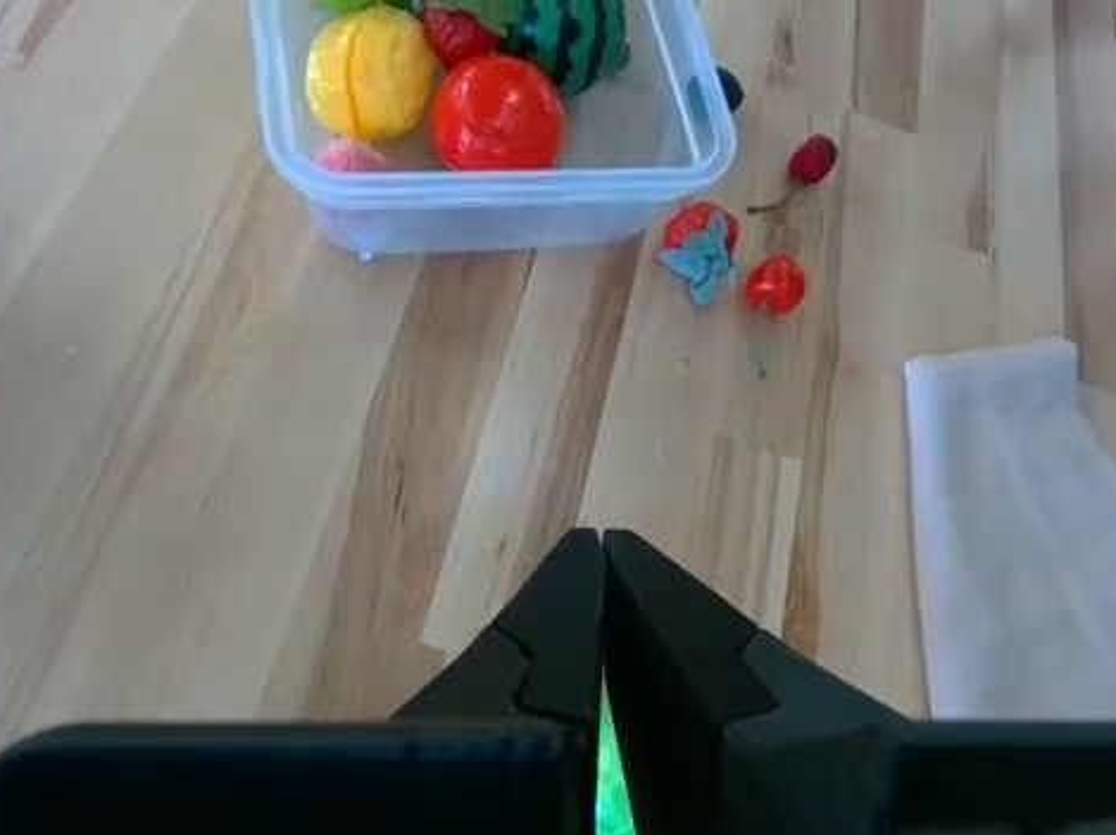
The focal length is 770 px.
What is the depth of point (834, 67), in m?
0.41
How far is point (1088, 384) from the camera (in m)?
0.37
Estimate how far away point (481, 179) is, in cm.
25.8
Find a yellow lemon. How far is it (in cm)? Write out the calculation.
Position in the image: (372, 63)
Edge pixels: (308, 73), (431, 73)
Span in the image = 431 − 308 = 123 px
Actual span ≈ 5.0 cm
Depth = focal length × actual span / span in the image = 770 × 5.0 / 123 = 31.3 cm
